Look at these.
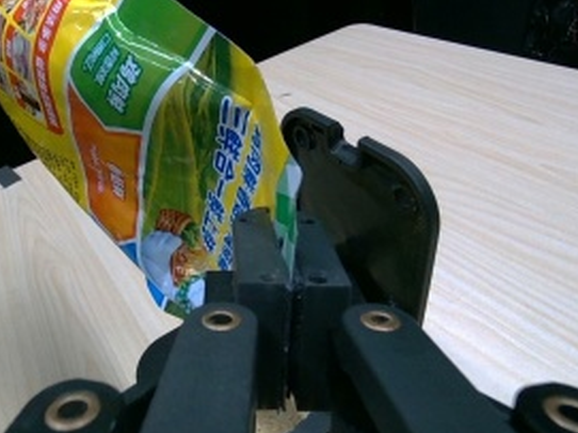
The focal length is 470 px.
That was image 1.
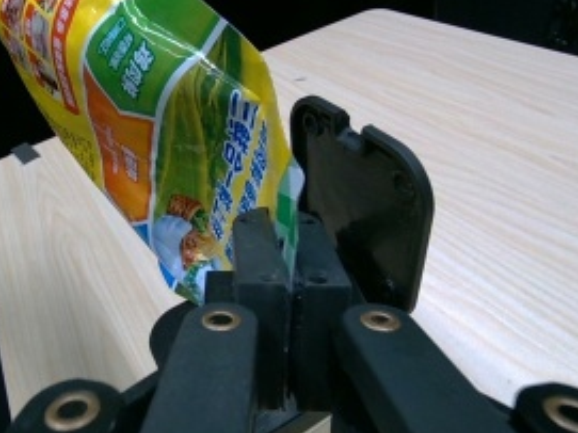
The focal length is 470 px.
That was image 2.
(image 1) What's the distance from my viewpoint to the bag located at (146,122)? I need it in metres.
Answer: 0.127m
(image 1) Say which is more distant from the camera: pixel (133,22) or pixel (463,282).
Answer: pixel (463,282)
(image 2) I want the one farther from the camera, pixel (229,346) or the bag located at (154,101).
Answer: the bag located at (154,101)
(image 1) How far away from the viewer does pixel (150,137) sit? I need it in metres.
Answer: 0.132m
